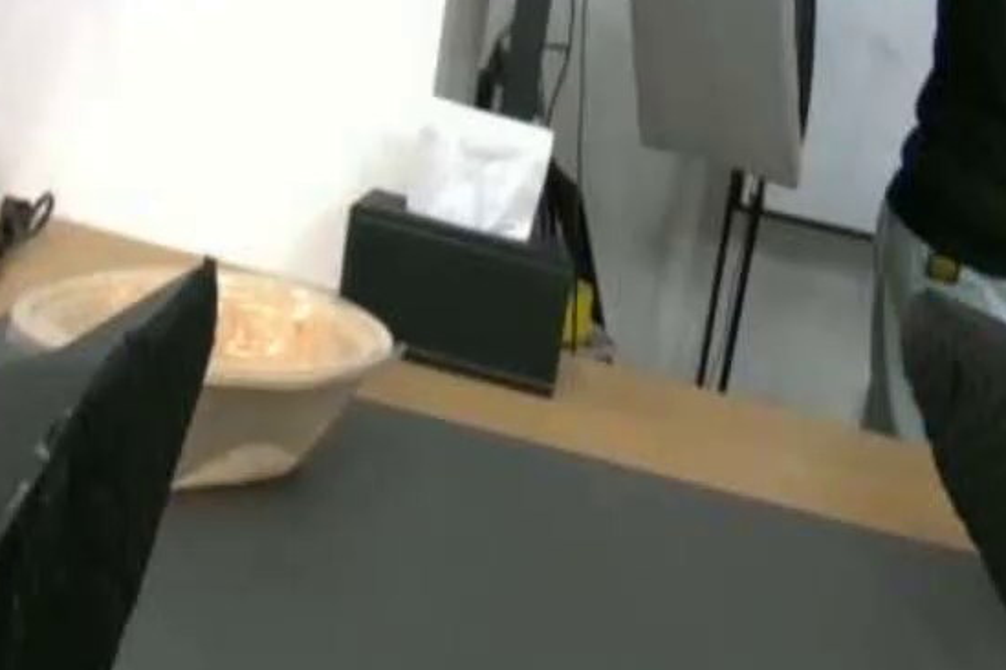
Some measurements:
<question>Camera distance of the shallow beige pulp bowl? Answer in cm.</question>
<answer>Approximately 47.4 cm.</answer>
<question>Can u tell how long the black tissue box is
Answer in cm.</question>
<answer>around 19.2 cm</answer>
<question>Looking at this photo, what's the depth of the black tissue box? Answer in cm.</question>
<answer>About 76.8 cm.</answer>
